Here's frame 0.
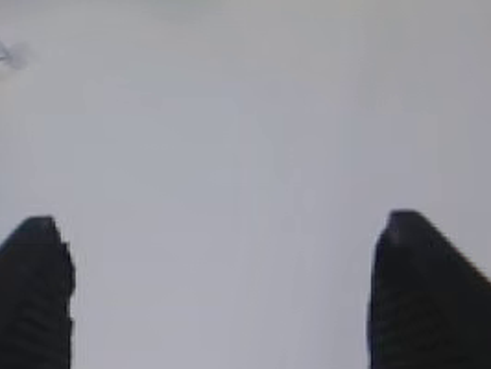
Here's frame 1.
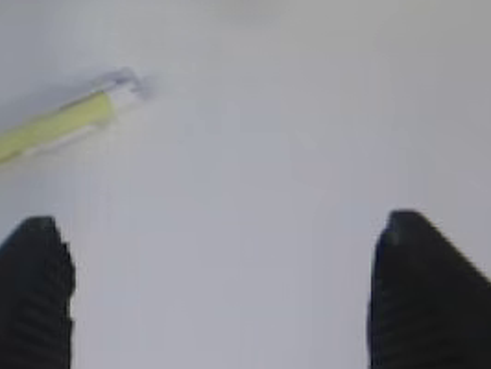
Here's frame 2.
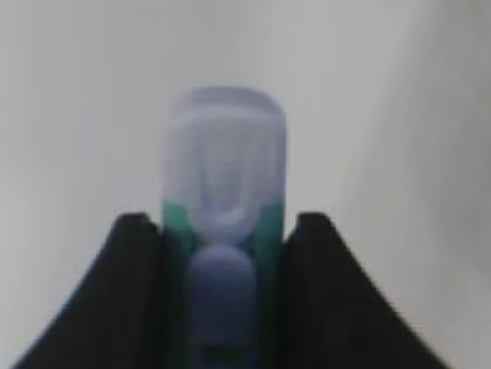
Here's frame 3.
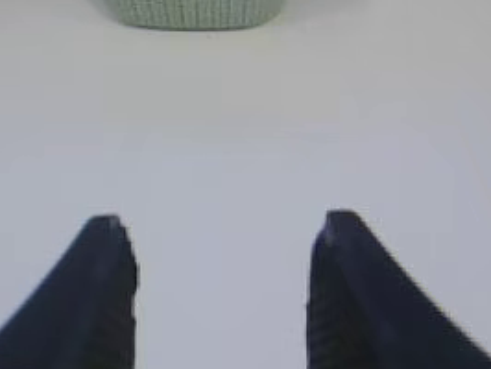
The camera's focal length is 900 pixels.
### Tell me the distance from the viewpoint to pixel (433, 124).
55.5 cm.

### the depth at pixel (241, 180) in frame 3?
53.0 cm.

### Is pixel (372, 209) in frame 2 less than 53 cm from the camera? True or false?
True.

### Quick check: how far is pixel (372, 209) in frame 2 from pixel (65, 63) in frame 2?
9.1 cm.

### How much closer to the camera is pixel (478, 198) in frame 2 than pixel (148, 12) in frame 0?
8.9 cm.

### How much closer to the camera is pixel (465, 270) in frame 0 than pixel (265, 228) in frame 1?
25.4 cm.

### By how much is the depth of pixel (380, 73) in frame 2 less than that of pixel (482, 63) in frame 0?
12.3 cm.

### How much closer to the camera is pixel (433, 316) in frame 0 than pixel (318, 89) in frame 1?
26.1 cm.

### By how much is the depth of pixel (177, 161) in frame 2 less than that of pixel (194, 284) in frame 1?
24.5 cm.

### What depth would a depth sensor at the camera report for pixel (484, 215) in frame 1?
36.7 cm.

